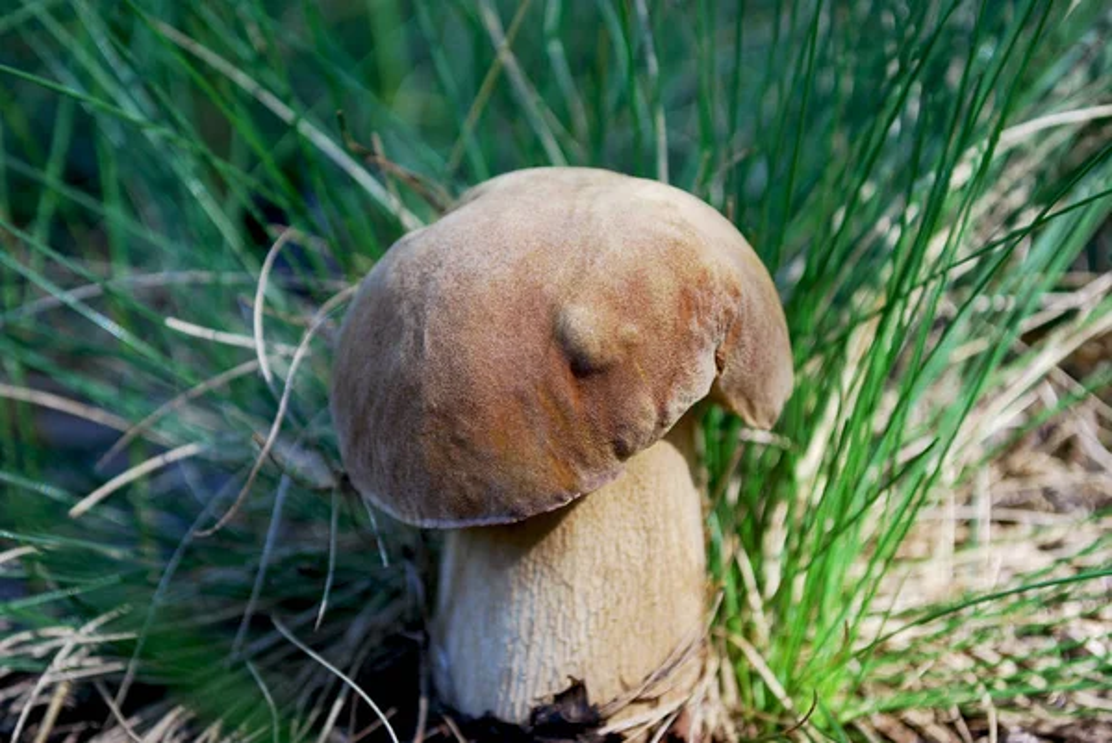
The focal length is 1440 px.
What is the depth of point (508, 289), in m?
0.239
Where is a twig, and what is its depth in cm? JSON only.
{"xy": [280, 408], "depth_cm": 28.9}
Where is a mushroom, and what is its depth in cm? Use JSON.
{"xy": [560, 425], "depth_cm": 23.8}
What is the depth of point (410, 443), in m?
0.243
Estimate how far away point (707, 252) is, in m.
0.247
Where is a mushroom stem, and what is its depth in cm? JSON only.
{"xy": [579, 595], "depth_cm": 26.7}
